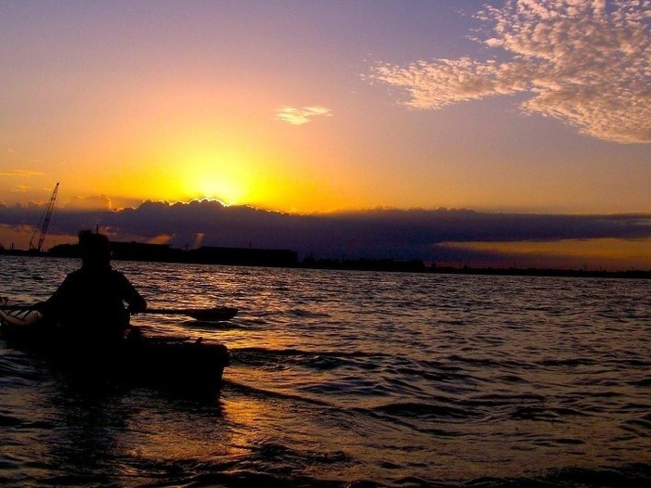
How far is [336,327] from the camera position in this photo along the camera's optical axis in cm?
2493

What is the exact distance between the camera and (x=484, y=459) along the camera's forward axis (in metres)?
7.97

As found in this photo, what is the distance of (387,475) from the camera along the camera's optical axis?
7079mm

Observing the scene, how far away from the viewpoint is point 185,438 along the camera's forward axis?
26.7ft

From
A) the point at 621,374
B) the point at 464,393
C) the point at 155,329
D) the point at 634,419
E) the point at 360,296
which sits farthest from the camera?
the point at 360,296

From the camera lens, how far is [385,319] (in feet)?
96.5

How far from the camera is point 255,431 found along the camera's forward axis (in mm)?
8734

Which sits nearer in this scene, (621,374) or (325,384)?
(325,384)

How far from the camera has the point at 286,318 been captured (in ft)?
90.7

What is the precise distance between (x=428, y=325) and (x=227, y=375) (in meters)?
15.5

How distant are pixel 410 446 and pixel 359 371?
6007 mm

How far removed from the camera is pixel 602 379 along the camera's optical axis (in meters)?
14.5

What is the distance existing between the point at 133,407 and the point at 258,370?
4484 millimetres

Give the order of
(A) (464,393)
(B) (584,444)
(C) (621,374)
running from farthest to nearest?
(C) (621,374) → (A) (464,393) → (B) (584,444)

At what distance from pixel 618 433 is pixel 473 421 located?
2005mm

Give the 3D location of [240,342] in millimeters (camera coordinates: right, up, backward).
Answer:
(-2349, -2722, -18350)

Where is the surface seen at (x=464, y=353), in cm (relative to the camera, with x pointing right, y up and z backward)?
(376, -298, -1816)

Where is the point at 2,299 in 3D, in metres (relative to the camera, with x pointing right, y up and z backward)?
(-8.93, -1.53, -18.33)

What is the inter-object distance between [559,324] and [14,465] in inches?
1081

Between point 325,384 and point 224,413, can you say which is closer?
point 224,413

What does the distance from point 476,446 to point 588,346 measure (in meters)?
14.1

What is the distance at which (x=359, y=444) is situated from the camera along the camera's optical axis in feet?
27.7

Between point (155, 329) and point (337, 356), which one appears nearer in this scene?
point (337, 356)
